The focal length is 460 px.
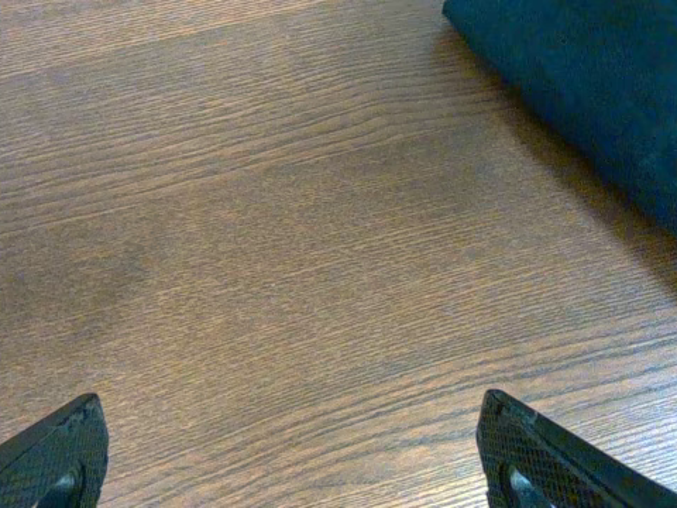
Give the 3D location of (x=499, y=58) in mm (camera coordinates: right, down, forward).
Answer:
(95, -116, 280)

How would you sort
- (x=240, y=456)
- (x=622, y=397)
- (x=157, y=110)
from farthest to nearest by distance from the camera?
(x=157, y=110), (x=622, y=397), (x=240, y=456)

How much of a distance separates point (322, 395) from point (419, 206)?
0.378 ft

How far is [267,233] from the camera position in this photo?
0.25m

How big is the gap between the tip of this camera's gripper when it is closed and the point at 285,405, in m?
0.14

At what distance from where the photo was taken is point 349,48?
0.945 ft

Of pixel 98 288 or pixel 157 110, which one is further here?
pixel 157 110

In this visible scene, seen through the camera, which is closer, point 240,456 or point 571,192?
point 240,456

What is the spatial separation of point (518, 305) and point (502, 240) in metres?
0.04

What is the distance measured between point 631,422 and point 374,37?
0.26 metres

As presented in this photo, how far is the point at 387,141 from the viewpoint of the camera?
10.69 inches

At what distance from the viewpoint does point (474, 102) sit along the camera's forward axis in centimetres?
28.4

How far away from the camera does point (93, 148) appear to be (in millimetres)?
254

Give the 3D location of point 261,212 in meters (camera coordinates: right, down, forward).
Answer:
(-0.043, -0.023, 0.252)

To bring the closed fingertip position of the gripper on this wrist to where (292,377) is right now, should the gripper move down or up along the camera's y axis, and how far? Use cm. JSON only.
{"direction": "down", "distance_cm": 2.8}

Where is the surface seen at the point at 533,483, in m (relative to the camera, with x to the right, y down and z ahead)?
(0.032, 0.038, 0.079)

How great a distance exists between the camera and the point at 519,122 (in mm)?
283

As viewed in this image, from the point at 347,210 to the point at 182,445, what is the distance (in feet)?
0.48

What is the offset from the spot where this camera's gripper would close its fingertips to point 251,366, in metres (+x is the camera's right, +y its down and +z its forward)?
(-0.034, 0.023, 0.133)

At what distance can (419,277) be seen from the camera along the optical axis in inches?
9.82

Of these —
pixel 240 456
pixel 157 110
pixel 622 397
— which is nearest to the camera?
pixel 240 456

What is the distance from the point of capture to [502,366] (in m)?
0.24

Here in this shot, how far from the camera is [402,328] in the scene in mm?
241

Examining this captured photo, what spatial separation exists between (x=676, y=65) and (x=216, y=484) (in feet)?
0.97

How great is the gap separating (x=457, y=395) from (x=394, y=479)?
5.1 centimetres

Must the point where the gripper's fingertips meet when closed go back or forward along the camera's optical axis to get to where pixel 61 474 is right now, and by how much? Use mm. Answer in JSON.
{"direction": "back", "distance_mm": 22}

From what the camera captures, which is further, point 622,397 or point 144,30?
point 144,30
